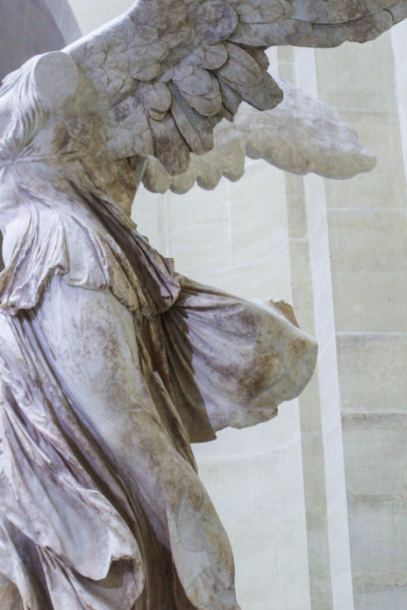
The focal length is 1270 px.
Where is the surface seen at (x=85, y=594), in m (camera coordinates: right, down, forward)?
(-0.25, 0.62, 2.74)

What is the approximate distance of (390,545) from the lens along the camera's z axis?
469 cm

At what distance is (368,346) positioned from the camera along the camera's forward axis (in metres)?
4.97

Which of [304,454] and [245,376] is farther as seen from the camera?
[304,454]

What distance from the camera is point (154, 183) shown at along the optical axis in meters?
3.56

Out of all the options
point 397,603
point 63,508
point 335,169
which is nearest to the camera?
point 63,508

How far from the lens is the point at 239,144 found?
12.3 feet

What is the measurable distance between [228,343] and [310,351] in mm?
213

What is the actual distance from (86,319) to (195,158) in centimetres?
104

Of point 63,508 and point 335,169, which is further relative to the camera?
point 335,169

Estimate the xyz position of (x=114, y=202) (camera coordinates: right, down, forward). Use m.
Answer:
(-0.22, -0.26, 3.18)

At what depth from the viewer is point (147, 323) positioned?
311 cm

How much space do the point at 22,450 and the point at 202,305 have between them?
596 mm

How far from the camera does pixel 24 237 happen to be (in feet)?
9.92

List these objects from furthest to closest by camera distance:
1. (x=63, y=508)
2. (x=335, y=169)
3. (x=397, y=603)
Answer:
(x=397, y=603), (x=335, y=169), (x=63, y=508)

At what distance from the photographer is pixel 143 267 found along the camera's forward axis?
10.2ft

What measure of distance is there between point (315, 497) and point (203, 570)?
87.0 inches

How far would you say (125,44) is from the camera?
3.20 m

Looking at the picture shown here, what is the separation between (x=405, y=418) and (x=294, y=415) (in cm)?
46

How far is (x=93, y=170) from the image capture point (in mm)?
3197

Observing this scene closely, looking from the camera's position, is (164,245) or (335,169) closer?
(335,169)

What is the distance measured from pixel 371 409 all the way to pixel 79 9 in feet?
7.46

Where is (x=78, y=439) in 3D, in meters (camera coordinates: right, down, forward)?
(-0.28, 0.30, 2.84)
